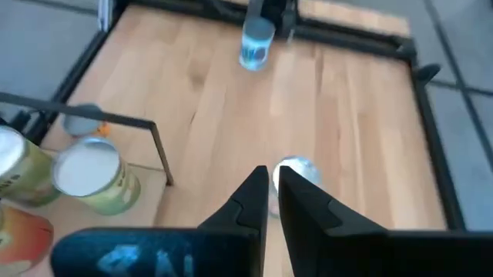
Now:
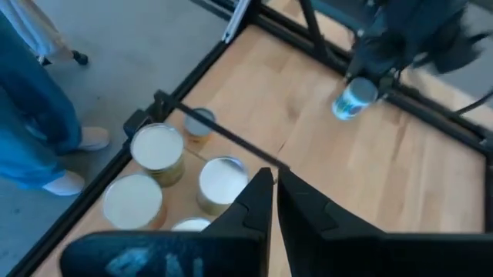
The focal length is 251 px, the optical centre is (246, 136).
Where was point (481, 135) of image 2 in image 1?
[396, 43]
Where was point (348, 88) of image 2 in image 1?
[243, 33]
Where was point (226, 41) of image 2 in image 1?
[104, 30]
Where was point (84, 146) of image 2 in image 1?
hidden
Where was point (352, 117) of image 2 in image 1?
[263, 63]
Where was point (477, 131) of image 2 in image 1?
[391, 41]
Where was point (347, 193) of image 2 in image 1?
[278, 141]
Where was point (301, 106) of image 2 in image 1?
[206, 70]
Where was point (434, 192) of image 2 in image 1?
[368, 111]
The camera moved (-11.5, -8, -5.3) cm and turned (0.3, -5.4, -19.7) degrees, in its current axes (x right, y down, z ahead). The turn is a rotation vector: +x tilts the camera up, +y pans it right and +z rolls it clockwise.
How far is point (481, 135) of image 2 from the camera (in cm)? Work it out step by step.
In image 1: (396, 43)
Lens distortion: small
Corrected for the turn = (396, 43) rotated by (-0.3, 5.4, 19.7) degrees = (454, 102)
Shift in y = 102 - 135 = -33 px
Pixels from centre = 102 - 136 = -34 px
Depth = (focal length × move down - pixels from centre × move ahead) / shift = (251 × (-8) - (-34) × (-5.3)) / (-33) = (-2008 - 180.2) / (-33) = -2188.2 / (-33) = 66.3 cm
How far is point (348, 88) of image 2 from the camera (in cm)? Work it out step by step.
In image 1: (243, 33)
Lens distortion: small
Corrected for the turn = (243, 33) rotated by (-0.3, 5.4, 19.7) degrees = (301, 43)
Shift in x = 301 - 348 = -47 px
Pixels from centre = 301 - 246 = 55 px
Depth = (focal length × move right - pixels from centre × move ahead) / shift = (251 × (-11.5) - 55 × (-5.3)) / (-47) = (-2886.5 - (-291.5)) / (-47) = -2595 / (-47) = 55.2 cm
